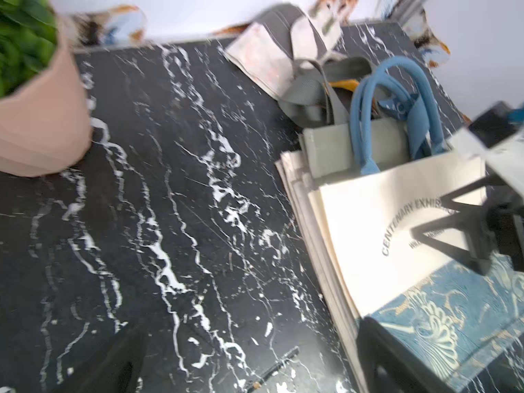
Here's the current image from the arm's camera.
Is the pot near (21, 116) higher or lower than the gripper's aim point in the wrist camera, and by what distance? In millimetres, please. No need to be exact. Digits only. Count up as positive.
63
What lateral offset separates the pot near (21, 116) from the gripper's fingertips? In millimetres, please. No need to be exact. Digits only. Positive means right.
-170
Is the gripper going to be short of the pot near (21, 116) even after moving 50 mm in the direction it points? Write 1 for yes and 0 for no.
1
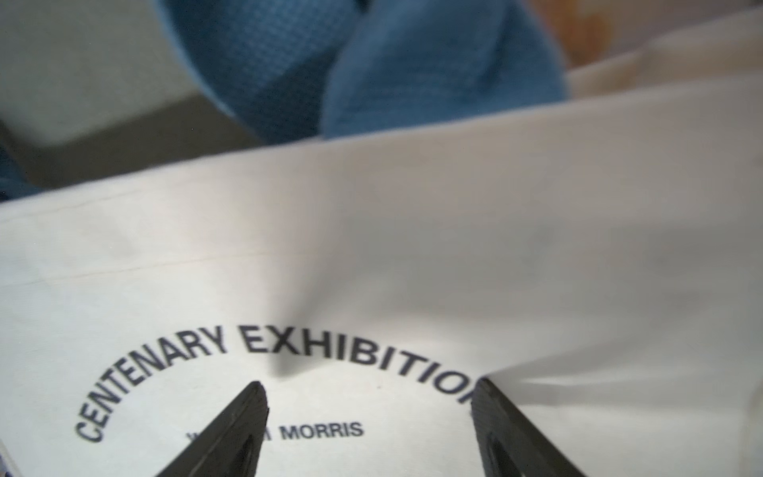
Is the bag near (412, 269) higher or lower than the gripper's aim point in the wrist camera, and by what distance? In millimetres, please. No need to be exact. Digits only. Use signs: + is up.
45
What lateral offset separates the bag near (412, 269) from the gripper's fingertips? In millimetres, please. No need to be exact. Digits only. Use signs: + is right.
12
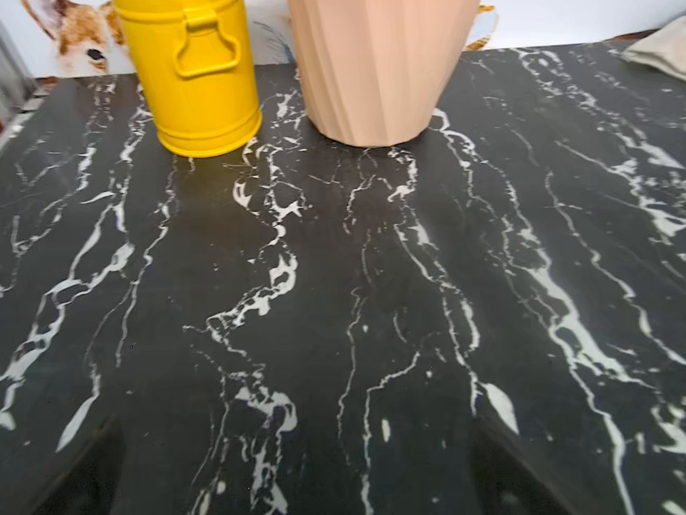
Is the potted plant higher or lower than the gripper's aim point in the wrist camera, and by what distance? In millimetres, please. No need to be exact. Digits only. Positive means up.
92
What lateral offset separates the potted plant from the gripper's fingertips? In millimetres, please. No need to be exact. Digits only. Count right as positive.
50
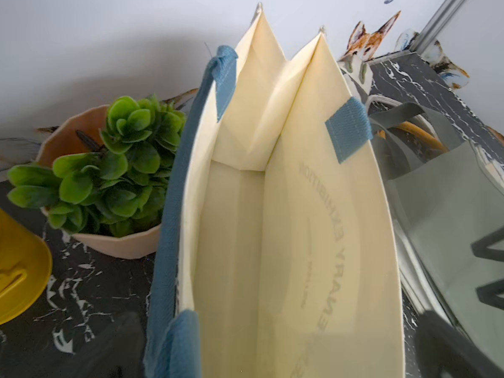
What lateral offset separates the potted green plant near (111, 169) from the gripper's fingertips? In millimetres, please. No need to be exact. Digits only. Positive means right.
-127
